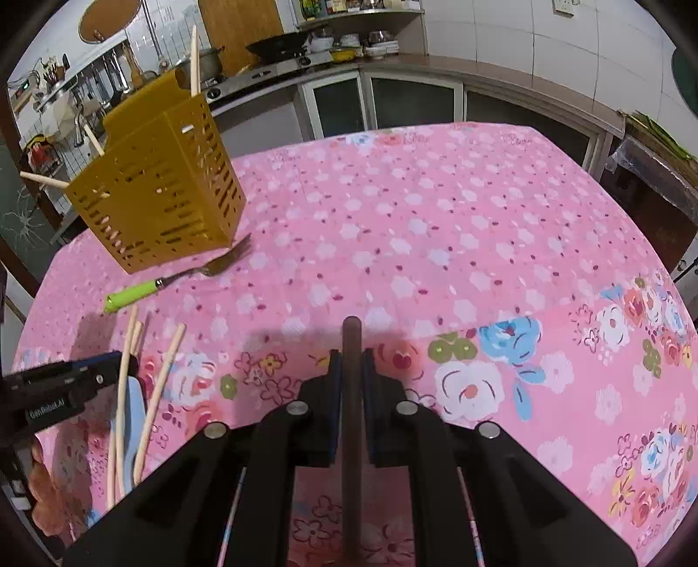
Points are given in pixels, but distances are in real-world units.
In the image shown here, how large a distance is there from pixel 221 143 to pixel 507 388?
29.4 centimetres

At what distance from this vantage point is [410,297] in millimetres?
159

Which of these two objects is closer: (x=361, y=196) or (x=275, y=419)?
(x=275, y=419)

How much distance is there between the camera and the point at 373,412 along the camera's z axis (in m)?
0.077

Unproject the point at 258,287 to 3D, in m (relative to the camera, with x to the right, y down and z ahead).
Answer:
(-0.064, 0.000, 0.181)

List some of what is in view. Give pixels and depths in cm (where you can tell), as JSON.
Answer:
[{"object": "kitchen counter", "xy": [393, 61], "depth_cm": 86.3}, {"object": "pale blue utensil", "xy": [133, 419]}, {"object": "spoon", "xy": [351, 393], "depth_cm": 11.1}]

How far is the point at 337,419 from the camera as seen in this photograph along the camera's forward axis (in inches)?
3.05

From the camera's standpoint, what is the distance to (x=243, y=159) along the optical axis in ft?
1.051

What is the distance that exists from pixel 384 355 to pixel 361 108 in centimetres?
132.6

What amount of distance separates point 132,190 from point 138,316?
0.109 m

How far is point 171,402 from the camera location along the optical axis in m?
0.135

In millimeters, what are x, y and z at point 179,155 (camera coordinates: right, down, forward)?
(-121, -94, 146)

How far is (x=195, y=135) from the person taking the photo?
0.161m

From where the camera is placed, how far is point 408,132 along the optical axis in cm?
30.3

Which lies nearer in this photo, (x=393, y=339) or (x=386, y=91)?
(x=393, y=339)

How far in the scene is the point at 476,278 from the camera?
160 mm

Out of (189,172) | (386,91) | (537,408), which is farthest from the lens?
(386,91)

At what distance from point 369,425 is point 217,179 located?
22.0 centimetres
